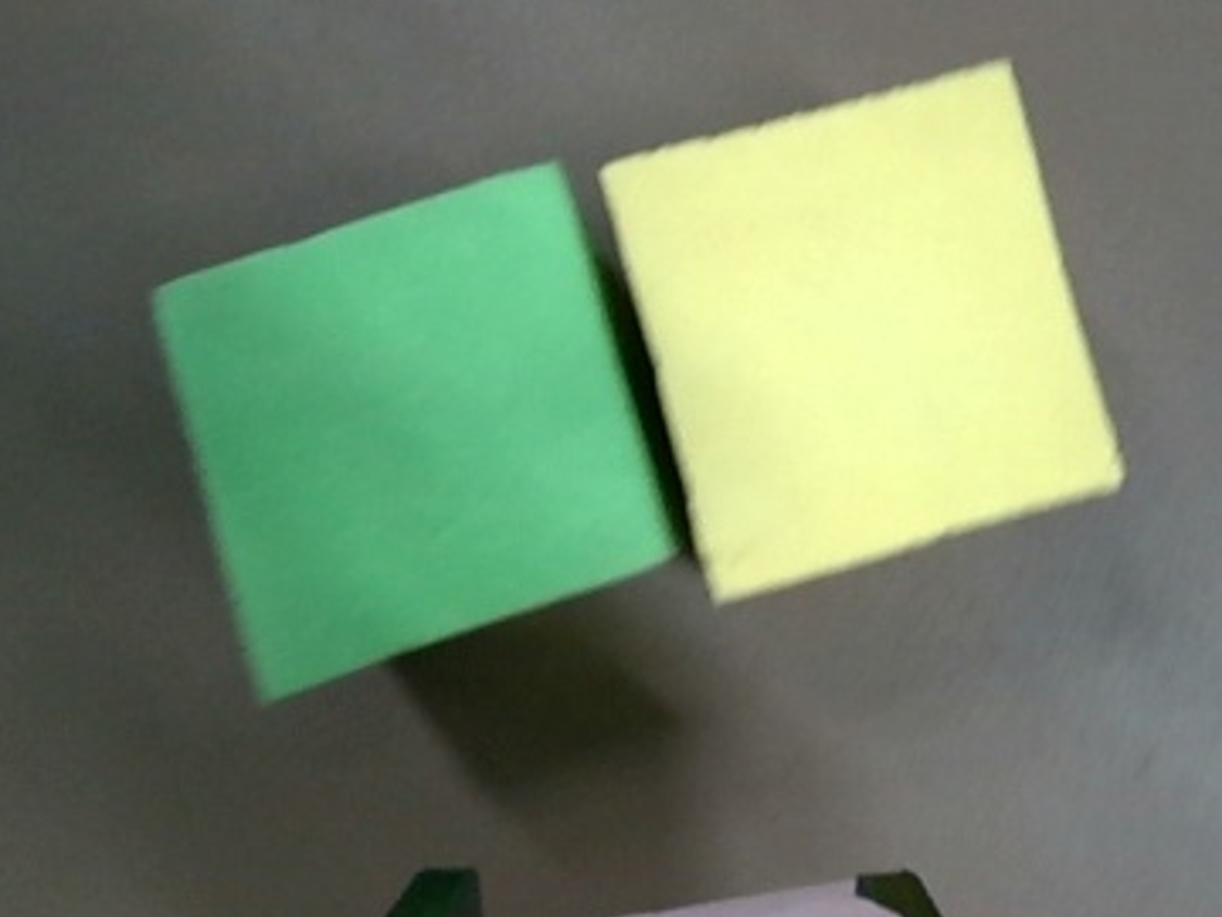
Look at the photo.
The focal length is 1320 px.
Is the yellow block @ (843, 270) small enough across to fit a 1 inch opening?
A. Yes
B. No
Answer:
B
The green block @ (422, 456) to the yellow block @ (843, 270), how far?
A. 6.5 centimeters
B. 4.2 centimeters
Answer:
A
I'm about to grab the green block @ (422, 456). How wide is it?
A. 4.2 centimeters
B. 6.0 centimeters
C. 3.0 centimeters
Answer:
B
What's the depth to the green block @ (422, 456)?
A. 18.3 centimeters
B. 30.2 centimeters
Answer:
A
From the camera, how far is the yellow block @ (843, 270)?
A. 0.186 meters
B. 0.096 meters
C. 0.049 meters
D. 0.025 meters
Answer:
A
